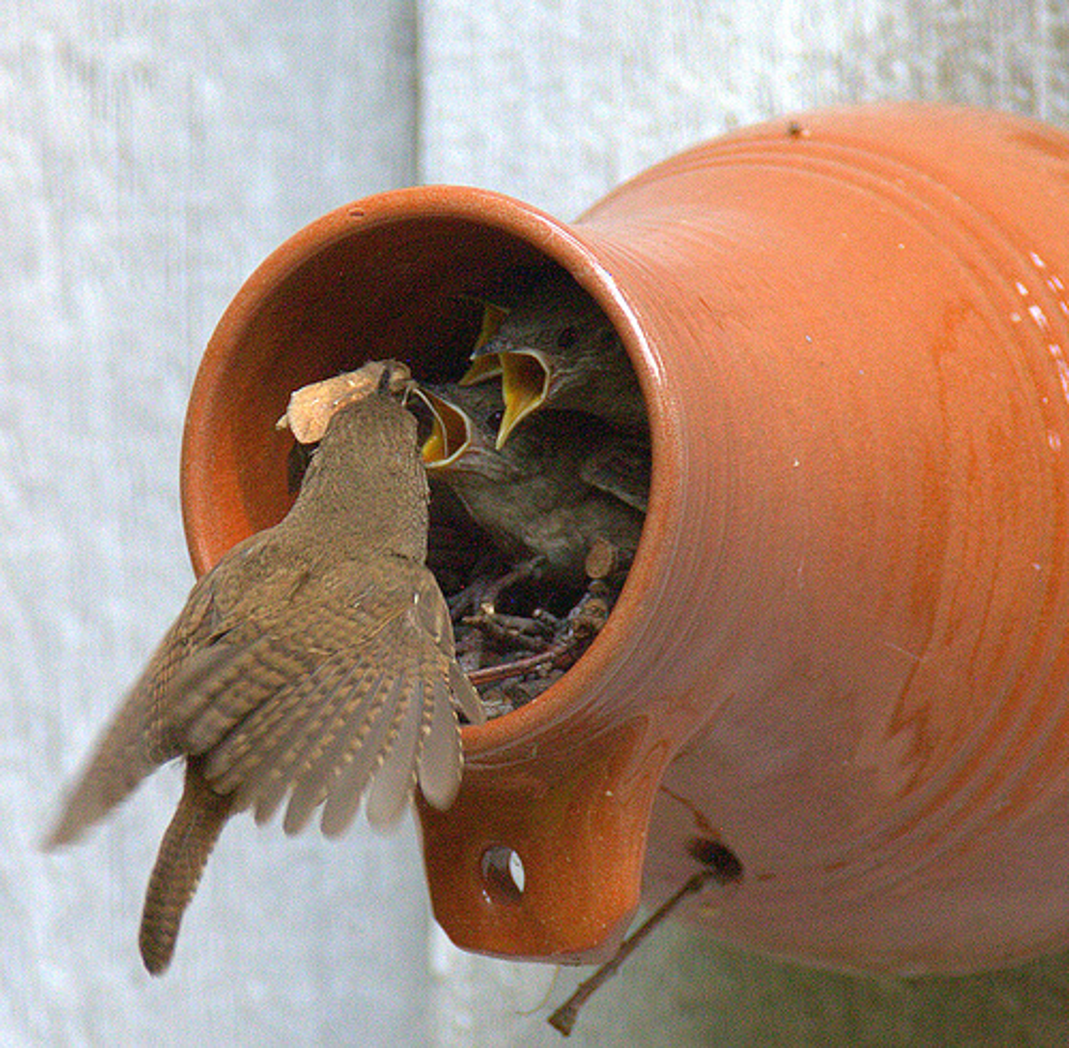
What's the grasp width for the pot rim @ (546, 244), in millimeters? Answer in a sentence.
To grasp the pot rim @ (546, 244), the gripper must open about 80 mm.

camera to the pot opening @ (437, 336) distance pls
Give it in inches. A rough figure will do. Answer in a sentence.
Along the camera's viewing axis, the pot opening @ (437, 336) is 17 in out.

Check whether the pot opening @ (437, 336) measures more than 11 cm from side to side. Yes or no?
No.

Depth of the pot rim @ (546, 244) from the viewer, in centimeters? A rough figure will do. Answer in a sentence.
From the viewpoint of this photo, the pot rim @ (546, 244) is 34 cm away.

